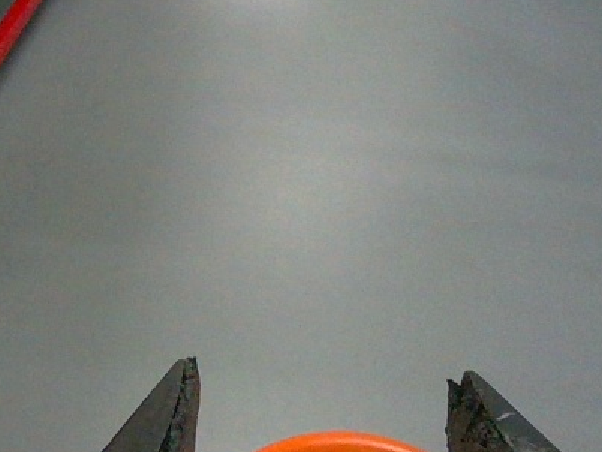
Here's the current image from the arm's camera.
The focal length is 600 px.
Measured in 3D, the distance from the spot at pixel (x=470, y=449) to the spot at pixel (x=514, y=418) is 0.4 in.
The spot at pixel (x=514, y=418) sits 3.3 in from the camera.
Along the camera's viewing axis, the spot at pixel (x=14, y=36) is 60.3 in out.
